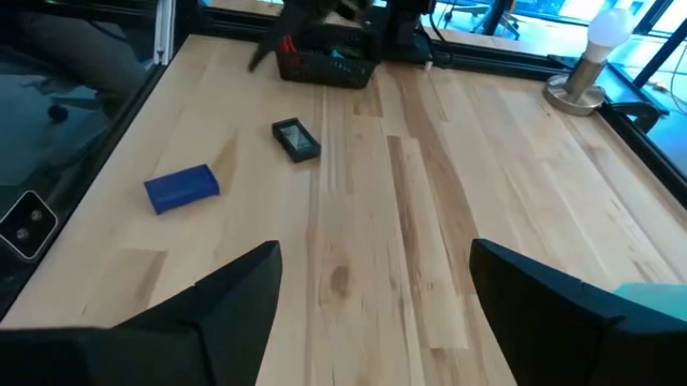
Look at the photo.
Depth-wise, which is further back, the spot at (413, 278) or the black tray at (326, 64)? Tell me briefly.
It's the black tray at (326, 64).

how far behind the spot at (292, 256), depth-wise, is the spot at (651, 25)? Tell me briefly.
Depth difference is 303 cm.

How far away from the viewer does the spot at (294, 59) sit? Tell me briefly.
Somewhere near 49 cm.

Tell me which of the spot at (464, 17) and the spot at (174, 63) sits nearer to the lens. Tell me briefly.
It looks like the spot at (174, 63) is nearer.

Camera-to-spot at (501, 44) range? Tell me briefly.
Somewhere near 75 cm.

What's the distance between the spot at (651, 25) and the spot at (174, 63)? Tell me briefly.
The distance is about 452 cm.

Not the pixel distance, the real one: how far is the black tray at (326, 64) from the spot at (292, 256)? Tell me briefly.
Close to 30 cm.

